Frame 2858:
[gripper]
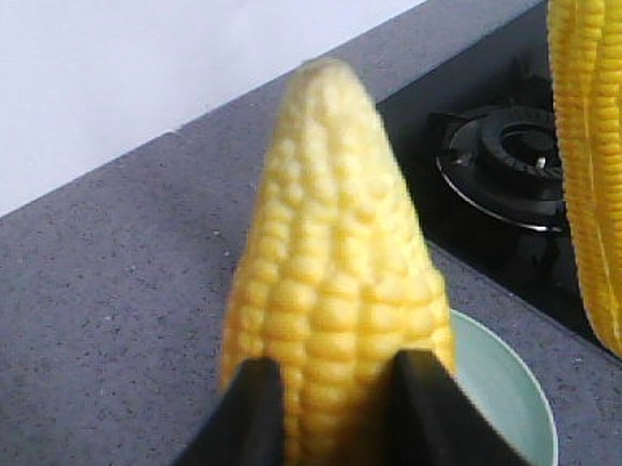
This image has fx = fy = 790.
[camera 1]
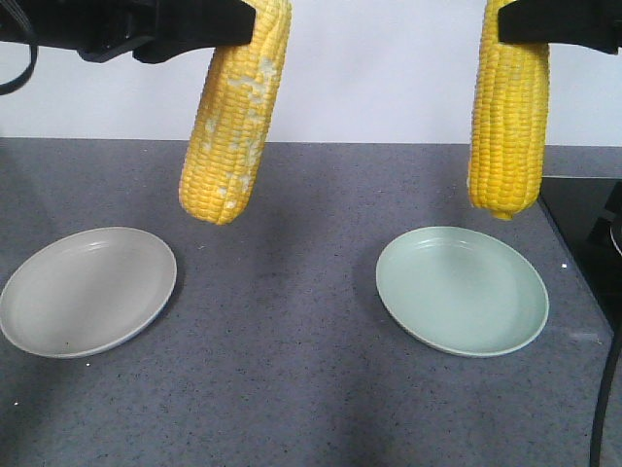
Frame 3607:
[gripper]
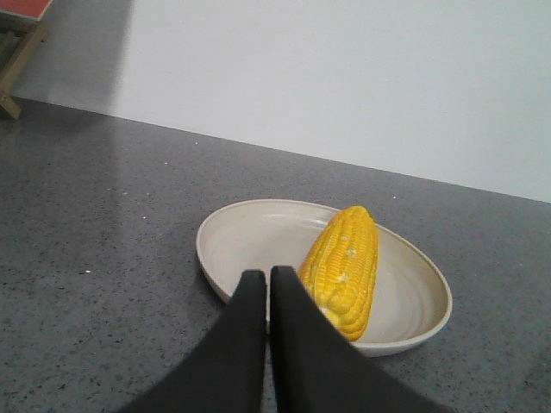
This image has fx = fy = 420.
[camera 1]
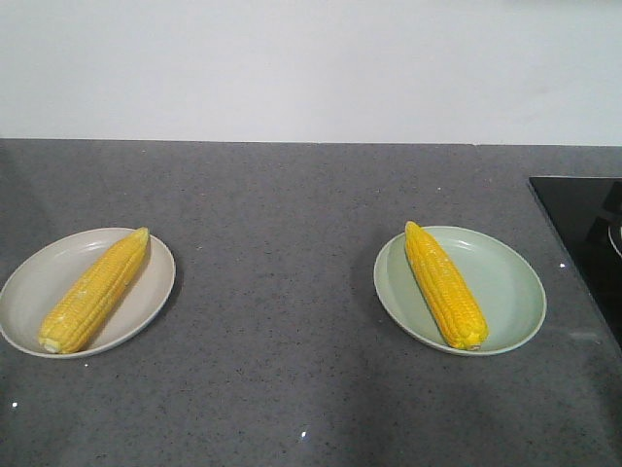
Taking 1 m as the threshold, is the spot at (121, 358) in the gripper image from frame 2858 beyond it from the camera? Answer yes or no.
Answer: No.
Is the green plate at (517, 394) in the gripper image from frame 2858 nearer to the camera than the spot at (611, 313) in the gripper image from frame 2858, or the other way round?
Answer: The spot at (611, 313) in the gripper image from frame 2858.
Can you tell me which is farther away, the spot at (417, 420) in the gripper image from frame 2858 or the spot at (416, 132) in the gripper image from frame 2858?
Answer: The spot at (416, 132) in the gripper image from frame 2858.
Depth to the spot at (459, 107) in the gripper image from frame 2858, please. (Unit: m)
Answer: 0.780 m.
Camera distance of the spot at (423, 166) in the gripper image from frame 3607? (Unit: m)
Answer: 0.705 m.
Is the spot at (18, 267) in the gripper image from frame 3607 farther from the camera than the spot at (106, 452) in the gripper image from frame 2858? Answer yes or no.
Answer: No.
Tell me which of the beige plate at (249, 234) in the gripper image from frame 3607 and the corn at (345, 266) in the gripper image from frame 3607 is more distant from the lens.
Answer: The beige plate.
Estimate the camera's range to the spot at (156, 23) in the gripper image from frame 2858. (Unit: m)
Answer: 0.666 m.
